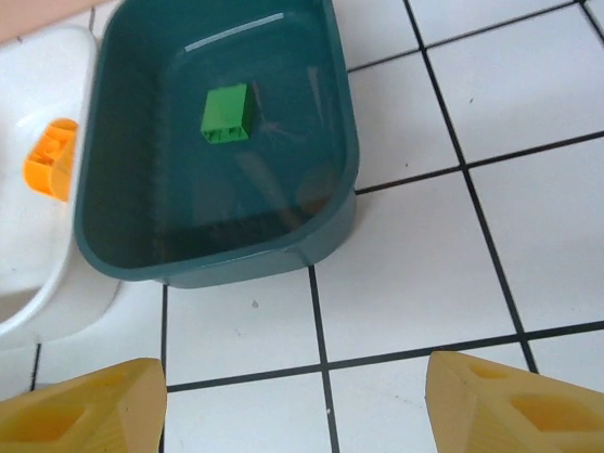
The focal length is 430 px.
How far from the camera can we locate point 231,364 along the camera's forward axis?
9.72 inches

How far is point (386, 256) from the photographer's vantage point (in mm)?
248

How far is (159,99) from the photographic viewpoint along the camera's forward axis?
341 millimetres

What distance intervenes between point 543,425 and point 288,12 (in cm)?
33.7

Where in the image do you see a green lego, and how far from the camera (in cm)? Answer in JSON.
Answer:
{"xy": [227, 113], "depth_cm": 30.2}

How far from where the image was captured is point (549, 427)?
73mm

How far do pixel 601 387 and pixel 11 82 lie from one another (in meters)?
0.463

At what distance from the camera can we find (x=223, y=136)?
30.6 centimetres

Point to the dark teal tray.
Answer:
(341, 130)

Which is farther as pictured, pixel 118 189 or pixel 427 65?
pixel 427 65

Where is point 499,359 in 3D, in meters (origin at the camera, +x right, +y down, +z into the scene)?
(0.096, 0.065, 0.212)

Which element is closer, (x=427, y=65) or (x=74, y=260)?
(x=74, y=260)

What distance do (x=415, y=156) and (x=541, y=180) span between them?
0.070 metres

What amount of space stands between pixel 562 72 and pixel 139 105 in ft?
0.940

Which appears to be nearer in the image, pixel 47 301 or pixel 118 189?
pixel 47 301

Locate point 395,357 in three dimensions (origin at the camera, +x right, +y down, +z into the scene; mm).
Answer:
(48, 68, 225)

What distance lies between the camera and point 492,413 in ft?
0.217

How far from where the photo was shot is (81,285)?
0.807ft

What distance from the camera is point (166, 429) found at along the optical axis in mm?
242
